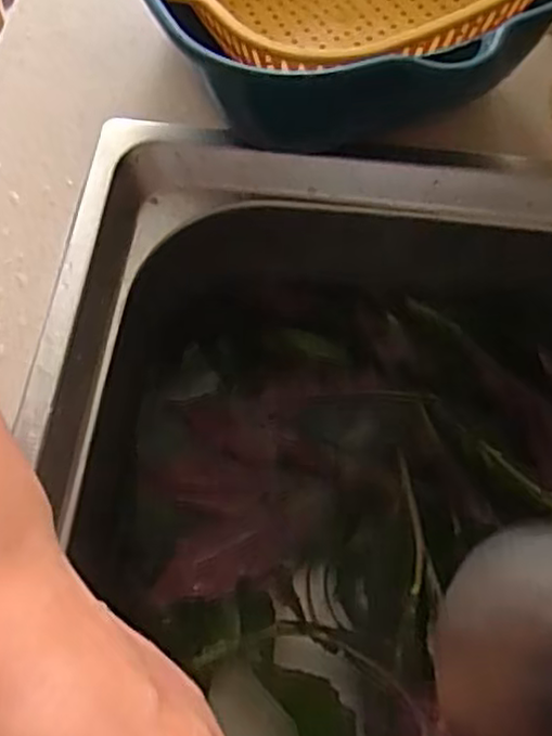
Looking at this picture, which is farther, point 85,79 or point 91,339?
point 85,79

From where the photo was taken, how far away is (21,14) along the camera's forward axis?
50.9 centimetres

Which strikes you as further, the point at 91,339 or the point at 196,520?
the point at 196,520

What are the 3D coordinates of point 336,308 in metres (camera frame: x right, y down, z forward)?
(0.042, -0.043, 0.540)

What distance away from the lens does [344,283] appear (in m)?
0.543

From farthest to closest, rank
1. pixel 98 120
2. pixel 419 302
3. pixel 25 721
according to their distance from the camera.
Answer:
pixel 419 302, pixel 98 120, pixel 25 721

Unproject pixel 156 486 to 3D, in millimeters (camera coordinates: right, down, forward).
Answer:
(-73, 70, 471)

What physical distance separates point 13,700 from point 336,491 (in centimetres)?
32.4

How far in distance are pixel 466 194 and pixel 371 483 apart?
0.610 feet

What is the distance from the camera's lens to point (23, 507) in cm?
20.1

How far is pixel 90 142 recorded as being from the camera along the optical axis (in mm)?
456

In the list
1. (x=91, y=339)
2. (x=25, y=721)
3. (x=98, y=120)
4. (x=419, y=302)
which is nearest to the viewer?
(x=25, y=721)

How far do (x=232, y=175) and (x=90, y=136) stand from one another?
3.66 inches

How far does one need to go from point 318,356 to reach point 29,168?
22.7 cm

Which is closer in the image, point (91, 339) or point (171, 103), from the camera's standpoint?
point (91, 339)

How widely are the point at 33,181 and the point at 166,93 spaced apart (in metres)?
0.103

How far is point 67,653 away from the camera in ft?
0.601

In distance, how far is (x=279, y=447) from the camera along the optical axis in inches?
19.12

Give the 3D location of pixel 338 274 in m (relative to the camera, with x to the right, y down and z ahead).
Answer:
(0.045, -0.068, 0.545)

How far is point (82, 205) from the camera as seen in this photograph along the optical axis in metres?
0.432

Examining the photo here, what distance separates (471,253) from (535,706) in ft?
1.396

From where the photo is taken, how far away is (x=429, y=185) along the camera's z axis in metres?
0.465

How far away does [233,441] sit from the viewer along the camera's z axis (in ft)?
1.588
